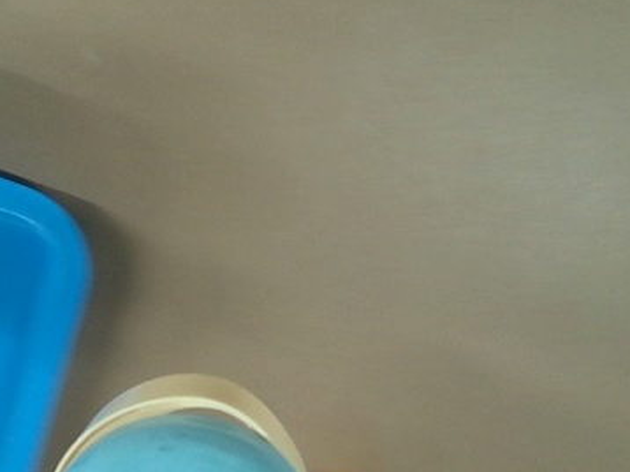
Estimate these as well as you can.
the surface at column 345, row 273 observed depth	0.331m
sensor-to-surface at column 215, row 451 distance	0.122m
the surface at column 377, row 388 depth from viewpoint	0.344m
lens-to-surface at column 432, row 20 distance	0.312m
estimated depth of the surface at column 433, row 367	0.343m
